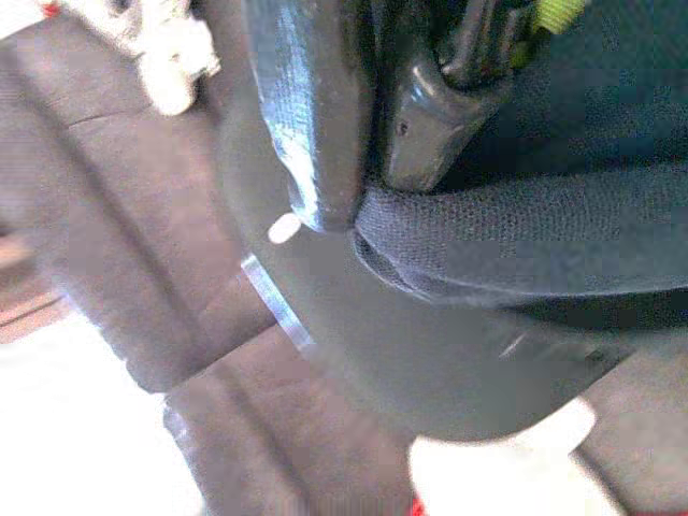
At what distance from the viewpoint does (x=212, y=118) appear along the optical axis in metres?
0.95

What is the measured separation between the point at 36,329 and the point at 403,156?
1.36 metres

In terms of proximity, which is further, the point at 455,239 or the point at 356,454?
the point at 356,454

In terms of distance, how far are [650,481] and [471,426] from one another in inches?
16.63

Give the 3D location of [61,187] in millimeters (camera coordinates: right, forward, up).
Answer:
(-607, 904, 157)

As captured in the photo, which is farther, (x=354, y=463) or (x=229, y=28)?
(x=354, y=463)

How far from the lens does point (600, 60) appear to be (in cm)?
7.7

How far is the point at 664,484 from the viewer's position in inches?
22.98

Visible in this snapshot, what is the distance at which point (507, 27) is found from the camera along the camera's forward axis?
0.179ft

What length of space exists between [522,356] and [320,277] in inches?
7.30

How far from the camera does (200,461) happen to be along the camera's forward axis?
0.89 m

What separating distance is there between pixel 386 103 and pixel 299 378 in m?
0.91

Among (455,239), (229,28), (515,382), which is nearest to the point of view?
(455,239)

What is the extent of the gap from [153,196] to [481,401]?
81.6cm

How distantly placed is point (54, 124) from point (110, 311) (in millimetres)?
427

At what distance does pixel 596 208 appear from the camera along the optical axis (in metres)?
0.07

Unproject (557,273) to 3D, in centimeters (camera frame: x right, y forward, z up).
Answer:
(3.6, 7.3, -0.2)

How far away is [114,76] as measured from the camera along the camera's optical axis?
93.2 centimetres

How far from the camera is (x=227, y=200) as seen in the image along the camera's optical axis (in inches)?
15.44

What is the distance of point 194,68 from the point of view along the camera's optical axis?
0.84 m

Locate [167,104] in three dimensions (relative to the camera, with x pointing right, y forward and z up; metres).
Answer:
(-0.381, 0.906, 0.334)

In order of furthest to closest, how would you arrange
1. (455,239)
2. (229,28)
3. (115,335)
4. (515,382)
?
(115,335), (229,28), (515,382), (455,239)

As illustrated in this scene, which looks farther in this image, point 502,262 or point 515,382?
point 515,382
